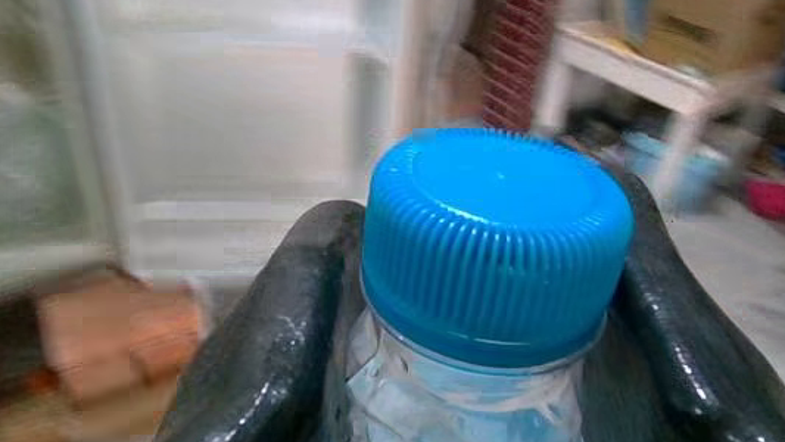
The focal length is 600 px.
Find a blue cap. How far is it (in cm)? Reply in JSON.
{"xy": [498, 232], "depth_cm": 6.0}
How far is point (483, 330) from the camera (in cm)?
6.2
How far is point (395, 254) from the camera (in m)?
0.065
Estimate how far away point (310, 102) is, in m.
0.762
